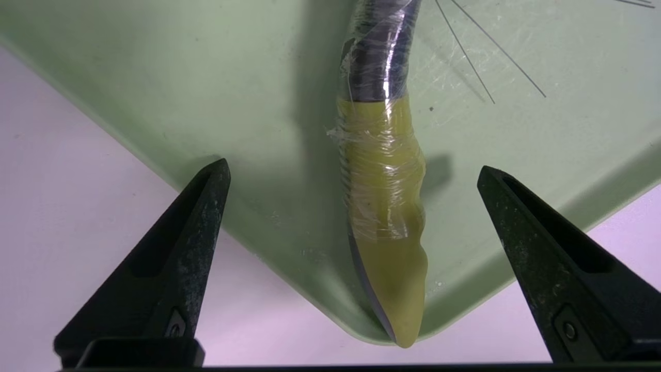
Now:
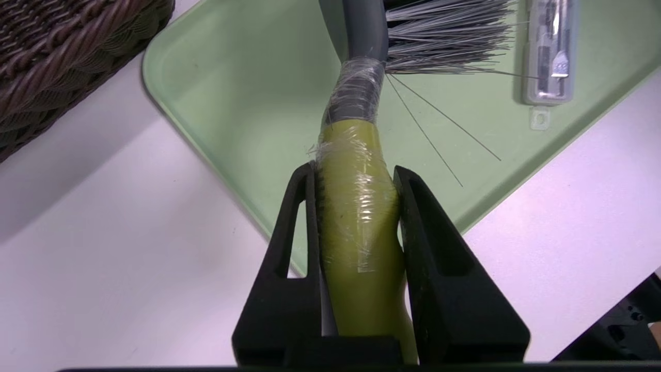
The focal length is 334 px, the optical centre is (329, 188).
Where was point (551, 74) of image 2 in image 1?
out of view
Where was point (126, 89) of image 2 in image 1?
out of view
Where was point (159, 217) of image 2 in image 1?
[15, 207]
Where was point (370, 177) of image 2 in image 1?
moved
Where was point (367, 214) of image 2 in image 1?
moved
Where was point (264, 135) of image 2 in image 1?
[210, 19]
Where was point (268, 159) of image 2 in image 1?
[225, 78]
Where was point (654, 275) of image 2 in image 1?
out of view
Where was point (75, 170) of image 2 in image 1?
out of view
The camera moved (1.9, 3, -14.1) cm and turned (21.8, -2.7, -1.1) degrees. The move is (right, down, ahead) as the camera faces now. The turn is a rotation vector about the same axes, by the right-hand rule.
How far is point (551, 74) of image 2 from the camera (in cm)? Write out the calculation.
In image 1: out of view, so can't triangulate
Depth ≈ 26.3 cm
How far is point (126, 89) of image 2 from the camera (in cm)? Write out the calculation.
In image 1: out of view, so can't triangulate
Depth ≈ 26.1 cm
